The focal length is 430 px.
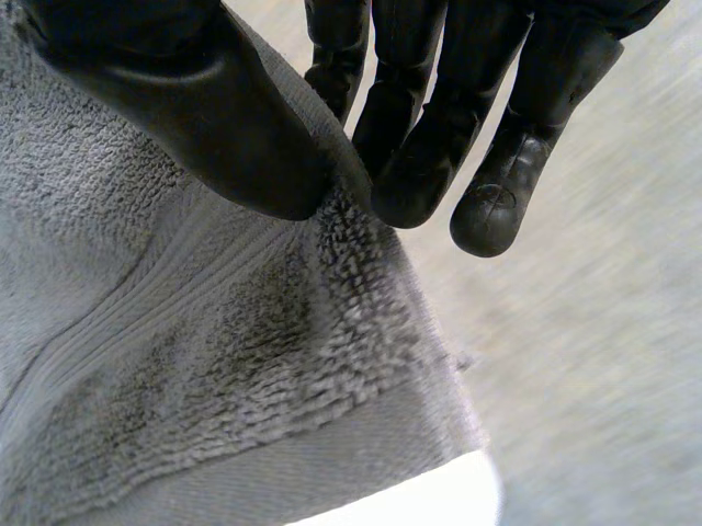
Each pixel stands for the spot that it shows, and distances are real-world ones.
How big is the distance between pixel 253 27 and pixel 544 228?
0.663 metres

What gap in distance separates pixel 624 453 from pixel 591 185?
40.8 cm

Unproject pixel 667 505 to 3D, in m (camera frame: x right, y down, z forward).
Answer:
(0.472, 0.364, 0.633)

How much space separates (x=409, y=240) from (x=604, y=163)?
12.45 inches

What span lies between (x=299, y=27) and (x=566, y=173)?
539mm

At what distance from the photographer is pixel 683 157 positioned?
57.4 cm

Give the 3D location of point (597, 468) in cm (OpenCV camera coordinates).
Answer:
(39.1, 32.8, 66.9)

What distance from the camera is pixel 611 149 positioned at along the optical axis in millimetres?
611

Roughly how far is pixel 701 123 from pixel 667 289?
0.740ft

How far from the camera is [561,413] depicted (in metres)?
0.684

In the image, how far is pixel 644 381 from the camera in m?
0.627

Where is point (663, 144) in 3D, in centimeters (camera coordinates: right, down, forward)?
(43.1, -15.7, 58.3)

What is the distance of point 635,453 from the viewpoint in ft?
2.108

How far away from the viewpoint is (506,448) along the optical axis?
0.729 m

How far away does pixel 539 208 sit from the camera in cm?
66.1

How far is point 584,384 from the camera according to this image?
66.4 centimetres

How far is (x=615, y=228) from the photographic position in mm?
619

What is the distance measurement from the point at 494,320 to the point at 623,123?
34.5 cm
